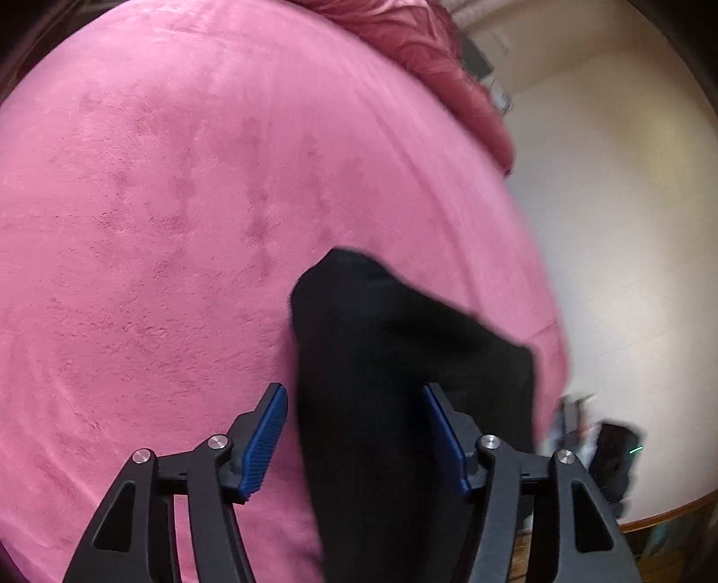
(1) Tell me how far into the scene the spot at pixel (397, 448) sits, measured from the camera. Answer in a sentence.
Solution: The spot at pixel (397, 448) sits 4.4 inches from the camera.
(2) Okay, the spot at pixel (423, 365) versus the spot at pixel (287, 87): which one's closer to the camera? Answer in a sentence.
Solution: Of the spot at pixel (423, 365) and the spot at pixel (287, 87), the camera is closer to the spot at pixel (423, 365).
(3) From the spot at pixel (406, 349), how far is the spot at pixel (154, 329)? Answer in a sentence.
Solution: As the crow flies, the spot at pixel (406, 349) to the spot at pixel (154, 329) is 4.8 inches.
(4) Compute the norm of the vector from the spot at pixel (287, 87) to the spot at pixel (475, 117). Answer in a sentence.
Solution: The distance of the spot at pixel (287, 87) from the spot at pixel (475, 117) is about 42.2 inches.
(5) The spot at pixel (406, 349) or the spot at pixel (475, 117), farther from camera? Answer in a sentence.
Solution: Between the spot at pixel (406, 349) and the spot at pixel (475, 117), the one lying at greater depth is the spot at pixel (475, 117).
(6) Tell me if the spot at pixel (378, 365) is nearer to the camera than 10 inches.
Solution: Yes
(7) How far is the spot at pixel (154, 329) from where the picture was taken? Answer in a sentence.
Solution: The spot at pixel (154, 329) has a depth from the camera of 4.0 inches.
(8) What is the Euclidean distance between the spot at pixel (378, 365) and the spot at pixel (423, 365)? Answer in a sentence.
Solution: The direct distance between the spot at pixel (378, 365) and the spot at pixel (423, 365) works out to 1.1 inches.
